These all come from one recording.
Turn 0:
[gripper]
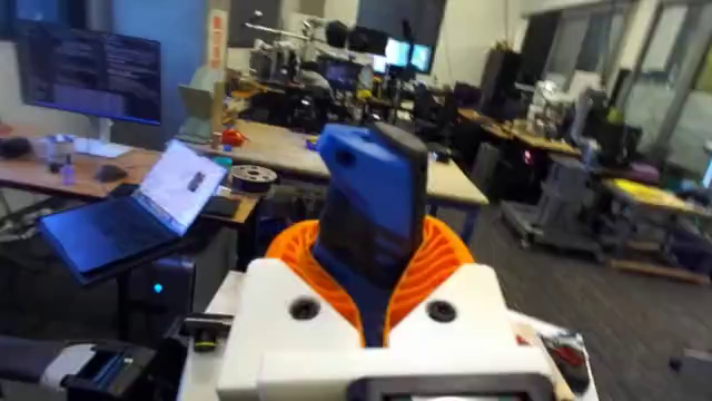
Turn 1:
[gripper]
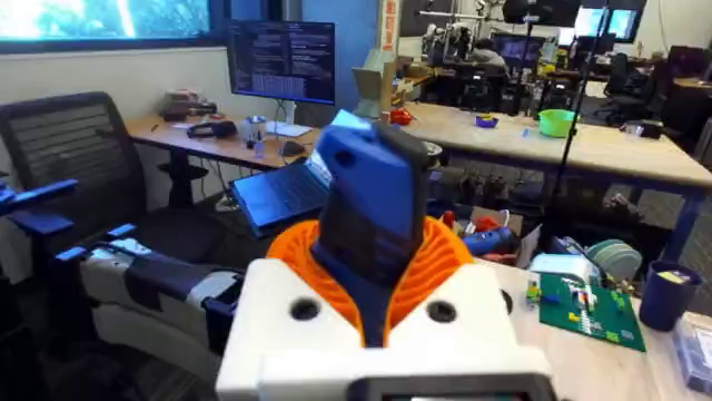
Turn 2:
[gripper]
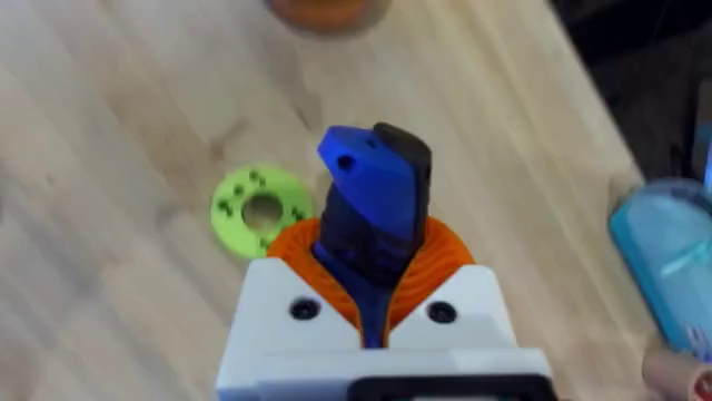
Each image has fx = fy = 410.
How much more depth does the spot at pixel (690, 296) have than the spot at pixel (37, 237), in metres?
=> 0.11 metres
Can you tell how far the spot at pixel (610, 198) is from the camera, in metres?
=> 0.49 metres
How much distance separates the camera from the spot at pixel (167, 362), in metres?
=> 0.37 metres
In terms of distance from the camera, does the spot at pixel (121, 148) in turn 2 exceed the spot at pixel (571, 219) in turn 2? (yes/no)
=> No
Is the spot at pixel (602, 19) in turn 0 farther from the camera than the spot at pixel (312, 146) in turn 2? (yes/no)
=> Yes
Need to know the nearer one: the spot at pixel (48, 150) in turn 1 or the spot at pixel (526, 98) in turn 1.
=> The spot at pixel (48, 150) in turn 1
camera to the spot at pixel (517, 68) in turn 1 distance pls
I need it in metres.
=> 4.80 metres
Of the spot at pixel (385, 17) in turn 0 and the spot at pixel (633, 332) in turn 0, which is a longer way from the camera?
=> The spot at pixel (385, 17) in turn 0
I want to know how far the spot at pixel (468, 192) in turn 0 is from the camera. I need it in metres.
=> 2.39 metres
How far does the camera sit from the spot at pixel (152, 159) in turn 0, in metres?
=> 1.88 metres
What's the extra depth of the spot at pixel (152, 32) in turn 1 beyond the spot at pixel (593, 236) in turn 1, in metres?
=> 0.49 metres
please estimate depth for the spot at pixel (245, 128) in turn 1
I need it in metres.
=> 1.85 metres
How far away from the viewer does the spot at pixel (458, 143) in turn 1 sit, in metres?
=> 2.09 metres
